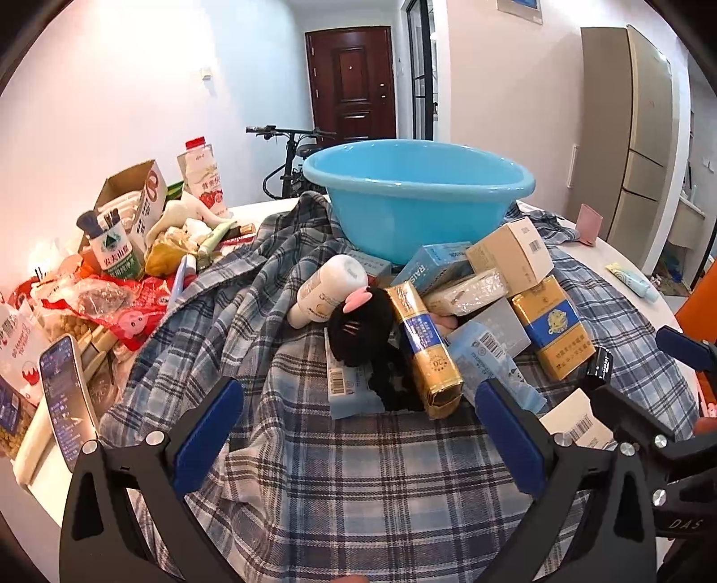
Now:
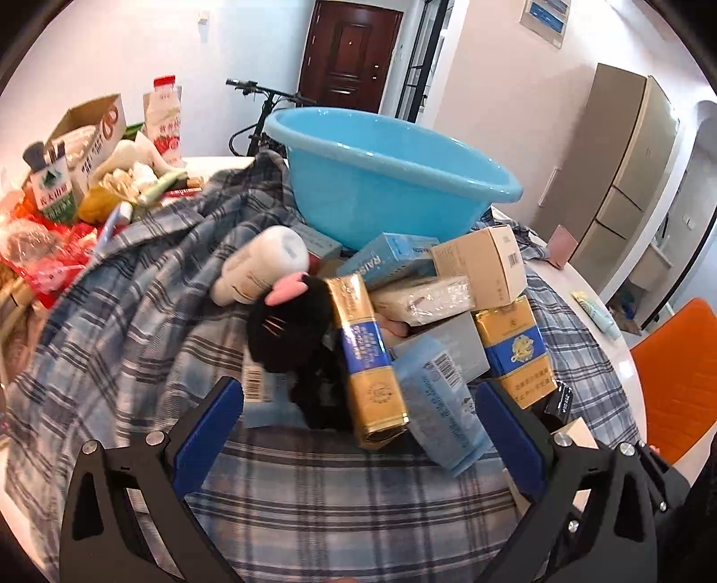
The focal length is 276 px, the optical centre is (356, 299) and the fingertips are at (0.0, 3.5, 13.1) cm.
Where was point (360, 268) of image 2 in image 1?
[410, 278]
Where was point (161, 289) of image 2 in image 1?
[244, 321]
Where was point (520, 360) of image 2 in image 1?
[557, 332]
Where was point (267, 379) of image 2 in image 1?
[348, 375]
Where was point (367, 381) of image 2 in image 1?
[426, 356]
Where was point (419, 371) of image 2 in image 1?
[469, 350]
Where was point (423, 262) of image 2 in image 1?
[461, 263]
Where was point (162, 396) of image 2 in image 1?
[260, 403]
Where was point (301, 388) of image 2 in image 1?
[375, 378]
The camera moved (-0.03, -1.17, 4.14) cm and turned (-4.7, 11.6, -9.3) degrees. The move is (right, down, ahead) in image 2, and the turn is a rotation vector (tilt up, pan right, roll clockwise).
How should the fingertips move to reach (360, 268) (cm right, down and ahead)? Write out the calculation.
Match in image 1: (410, 278)
Lens distortion: small
Corrected for the turn = (410, 278) rotated by (4.7, -11.6, 9.3) degrees = (358, 260)
Shift in y = 260 − 268 = -8 px, too small to triangulate
Depth ≈ 19.7 cm
Right of the camera = (x − centre x) × depth / focal length = (360 − 356) × 19.7 / 276 = 0.3 cm
Down from the camera = (y − centre y) × depth / focal length = (268 − 299) × 19.7 / 276 = -2.2 cm
From the fingertips = (right, down, depth) − fingertips = (0.3, -2.2, 19.7) − (0.0, 3.5, 13.1) = (0.3, -5.7, 6.6) cm
Between the fingers? no
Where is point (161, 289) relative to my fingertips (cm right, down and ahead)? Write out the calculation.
Match in image 1: (244, 321)
Lens distortion: too large to triangulate
Depth ≈ 17.5 cm
Right of the camera ≈ -15.1 cm
Down from the camera ≈ -0.8 cm
From the fingertips = (right, down, depth) − fingertips = (-15.1, -0.8, 17.5) − (0.0, 3.5, 13.1) = (-15.1, -4.3, 4.4) cm
Between the fingers? no
